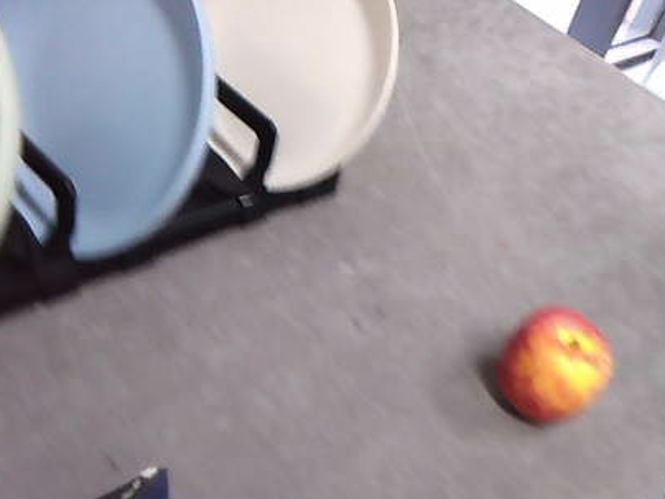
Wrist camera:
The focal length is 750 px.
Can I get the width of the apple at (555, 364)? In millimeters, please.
Something like 80 mm.
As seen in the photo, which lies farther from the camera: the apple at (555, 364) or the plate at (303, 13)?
The plate sits farther back.
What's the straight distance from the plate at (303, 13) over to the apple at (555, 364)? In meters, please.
I get 0.336 m.
